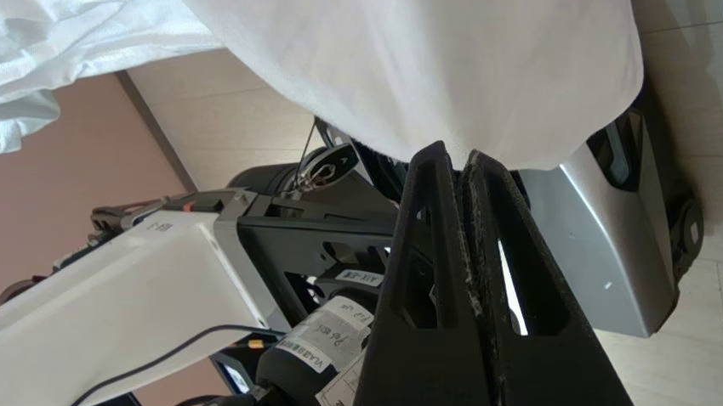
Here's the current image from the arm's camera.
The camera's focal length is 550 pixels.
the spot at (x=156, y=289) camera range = 0.52 m
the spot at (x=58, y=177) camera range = 2.08 m
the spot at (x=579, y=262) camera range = 0.74 m
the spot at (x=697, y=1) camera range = 0.70 m
